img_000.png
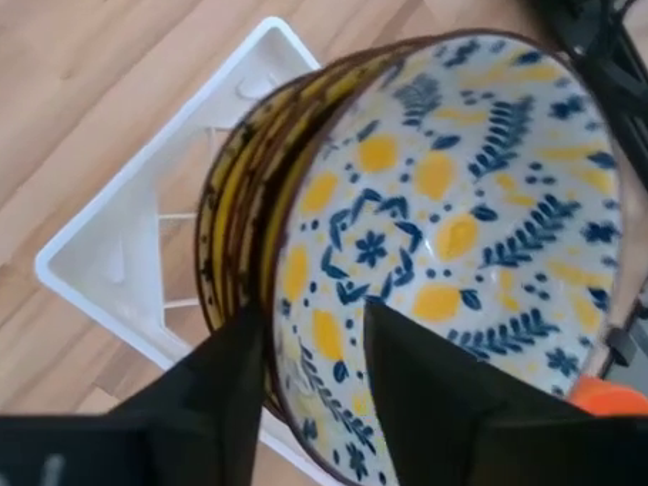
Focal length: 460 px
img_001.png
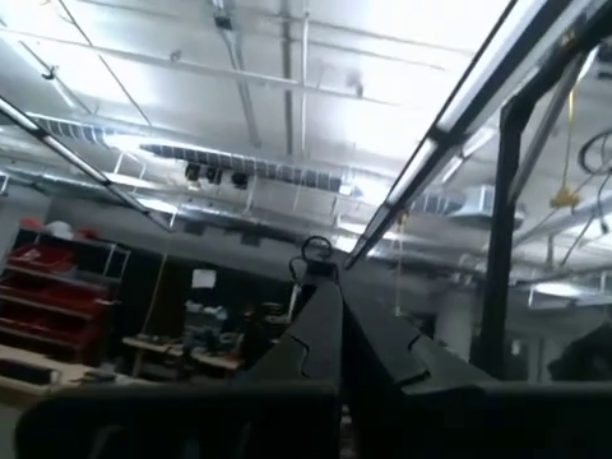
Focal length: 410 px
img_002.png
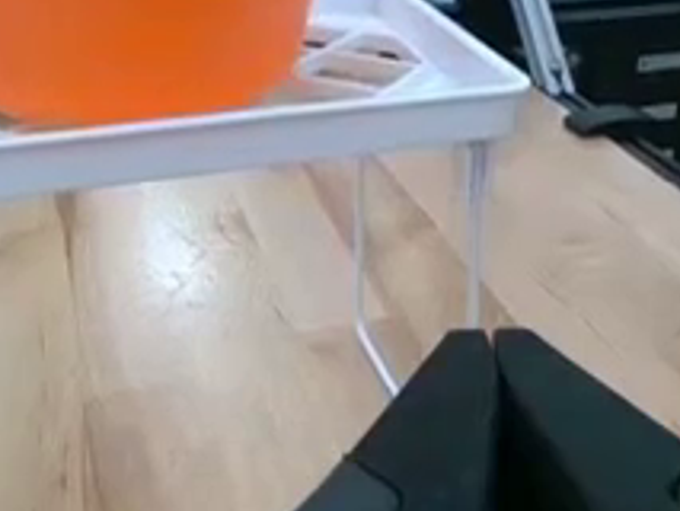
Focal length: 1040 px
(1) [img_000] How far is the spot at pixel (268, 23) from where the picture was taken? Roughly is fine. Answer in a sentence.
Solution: Judging by eye, the spot at pixel (268, 23) is 18 cm from the camera.
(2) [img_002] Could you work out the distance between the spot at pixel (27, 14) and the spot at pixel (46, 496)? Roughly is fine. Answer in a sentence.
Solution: Measured point to point, the spot at pixel (27, 14) and the spot at pixel (46, 496) are 18 cm apart.
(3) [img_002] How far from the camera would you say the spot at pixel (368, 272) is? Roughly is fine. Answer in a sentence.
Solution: Looking through the camera, the spot at pixel (368, 272) is about 49 cm away.
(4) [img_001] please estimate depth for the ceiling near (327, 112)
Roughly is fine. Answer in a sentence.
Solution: The ceiling near (327, 112) lies at roughly 337 cm from the camera.
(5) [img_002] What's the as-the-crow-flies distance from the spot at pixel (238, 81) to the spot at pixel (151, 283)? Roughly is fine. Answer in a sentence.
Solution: The spot at pixel (238, 81) and the spot at pixel (151, 283) are 24 cm apart.
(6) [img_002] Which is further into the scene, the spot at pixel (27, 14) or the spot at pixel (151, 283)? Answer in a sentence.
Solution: Measured from the camera, the farther of the spot at pixel (27, 14) and the spot at pixel (151, 283) is the spot at pixel (151, 283).
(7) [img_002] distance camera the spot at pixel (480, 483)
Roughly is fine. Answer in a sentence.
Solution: The distance from the camera to the spot at pixel (480, 483) is 7 cm.
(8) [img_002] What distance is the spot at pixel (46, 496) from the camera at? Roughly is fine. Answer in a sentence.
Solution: In camera coordinates, the spot at pixel (46, 496) has a depth of 36 cm.
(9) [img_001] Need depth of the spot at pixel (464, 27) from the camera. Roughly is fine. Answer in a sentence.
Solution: Relative to the camera, the spot at pixel (464, 27) sits at a depth of 232 cm.
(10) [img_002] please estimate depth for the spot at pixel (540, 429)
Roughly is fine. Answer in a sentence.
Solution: The distance between the lens and the spot at pixel (540, 429) is 8 cm.
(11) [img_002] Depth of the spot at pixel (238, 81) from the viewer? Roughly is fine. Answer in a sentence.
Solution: The distance from the camera to the spot at pixel (238, 81) is 26 cm.
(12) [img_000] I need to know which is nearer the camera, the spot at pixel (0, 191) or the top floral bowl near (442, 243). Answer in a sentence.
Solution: Between the top floral bowl near (442, 243) and the spot at pixel (0, 191), the nearer to the camera turns out to be the top floral bowl near (442, 243).
